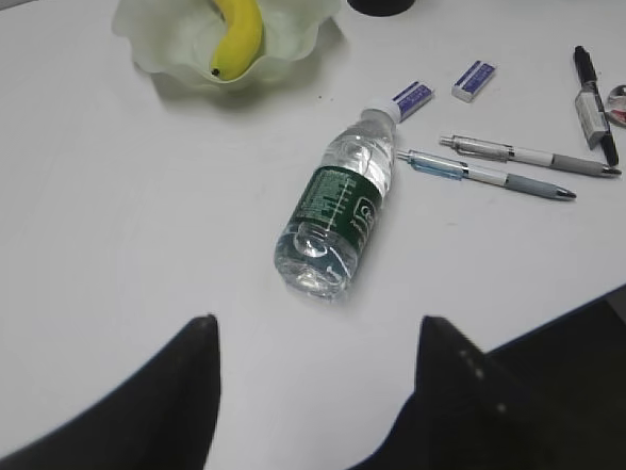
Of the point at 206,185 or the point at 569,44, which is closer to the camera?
the point at 206,185

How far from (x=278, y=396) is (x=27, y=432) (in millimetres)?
167

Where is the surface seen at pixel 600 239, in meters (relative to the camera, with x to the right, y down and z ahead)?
(0.221, 0.003, 0.410)

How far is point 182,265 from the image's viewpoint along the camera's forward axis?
412 millimetres

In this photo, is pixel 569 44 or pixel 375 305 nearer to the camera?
pixel 375 305

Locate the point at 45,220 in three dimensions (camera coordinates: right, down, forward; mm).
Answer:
(-225, -13, 440)

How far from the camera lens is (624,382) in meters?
0.934

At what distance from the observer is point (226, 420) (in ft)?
1.154

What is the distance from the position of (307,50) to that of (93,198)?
22.7 cm

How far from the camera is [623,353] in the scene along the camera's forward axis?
976mm

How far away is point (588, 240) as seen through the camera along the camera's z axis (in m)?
0.410

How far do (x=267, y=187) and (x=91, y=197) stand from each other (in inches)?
6.00

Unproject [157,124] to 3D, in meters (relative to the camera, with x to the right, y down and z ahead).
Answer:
(-0.147, -0.105, 0.490)

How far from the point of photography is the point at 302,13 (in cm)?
53.5

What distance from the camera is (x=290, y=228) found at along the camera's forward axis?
36.9cm

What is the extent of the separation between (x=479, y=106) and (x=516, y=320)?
0.682 feet

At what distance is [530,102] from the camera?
0.483m

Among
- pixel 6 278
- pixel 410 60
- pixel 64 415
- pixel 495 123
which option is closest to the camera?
pixel 64 415

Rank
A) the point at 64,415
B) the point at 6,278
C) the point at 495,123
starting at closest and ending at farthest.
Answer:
the point at 64,415 → the point at 6,278 → the point at 495,123

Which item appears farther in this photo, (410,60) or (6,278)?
(410,60)

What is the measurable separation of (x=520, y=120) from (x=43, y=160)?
0.432 metres

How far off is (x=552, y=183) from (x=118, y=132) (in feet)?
1.257

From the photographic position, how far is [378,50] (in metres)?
0.529
